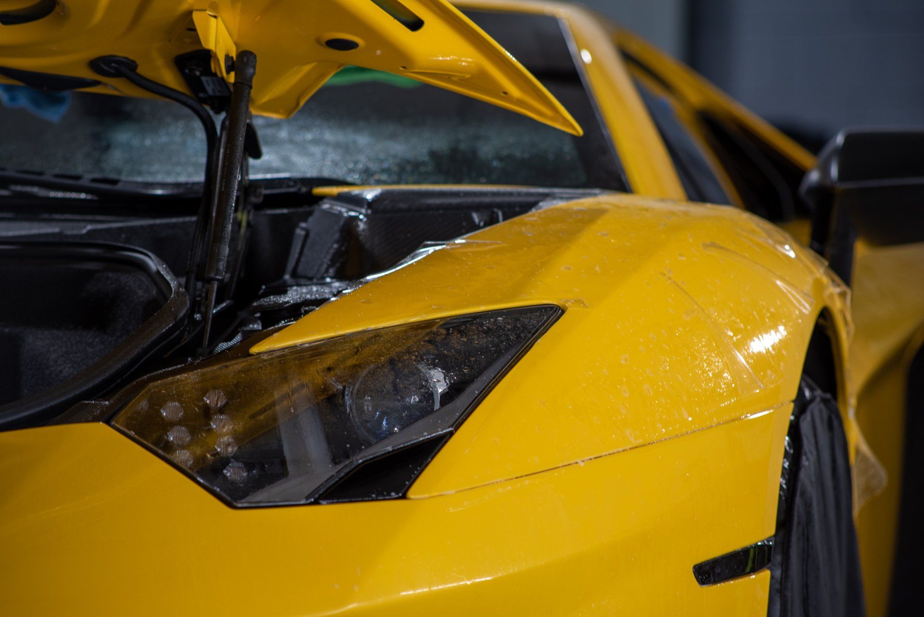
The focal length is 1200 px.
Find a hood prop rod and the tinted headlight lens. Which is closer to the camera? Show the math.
Hood prop rod: at (229, 183), depth ≈ 165.1 cm
Tinted headlight lens: at (331, 405), depth ≈ 146.5 cm
Depths: 146.5 < 165.1
Closer to the camera: tinted headlight lens
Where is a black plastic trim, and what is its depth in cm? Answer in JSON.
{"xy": [735, 563], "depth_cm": 153.7}
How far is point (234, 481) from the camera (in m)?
1.38
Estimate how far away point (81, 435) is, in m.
1.41
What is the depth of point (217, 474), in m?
1.38
